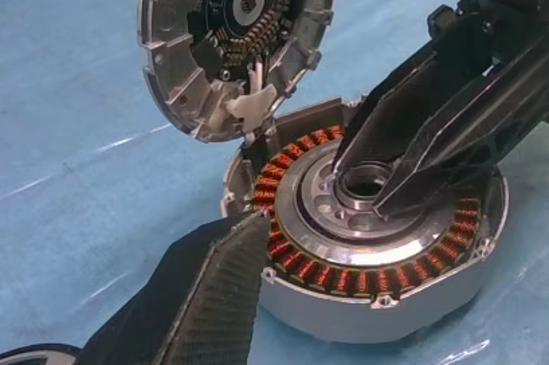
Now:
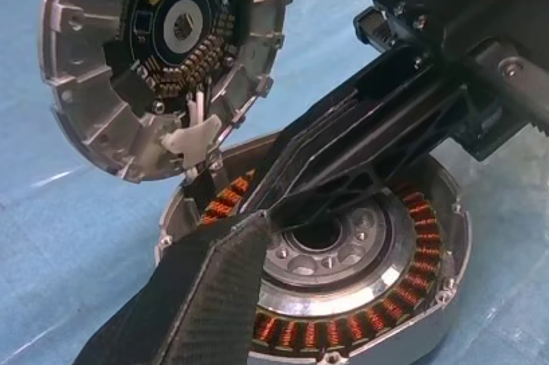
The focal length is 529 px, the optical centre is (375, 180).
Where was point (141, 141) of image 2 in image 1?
[210, 105]
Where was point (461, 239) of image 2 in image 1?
[497, 203]
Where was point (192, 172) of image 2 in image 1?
[250, 136]
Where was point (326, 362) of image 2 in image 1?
[379, 304]
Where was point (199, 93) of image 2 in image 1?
[258, 63]
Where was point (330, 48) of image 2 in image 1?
[367, 29]
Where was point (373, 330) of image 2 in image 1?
[419, 279]
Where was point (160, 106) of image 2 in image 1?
[226, 74]
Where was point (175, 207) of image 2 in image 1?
[235, 167]
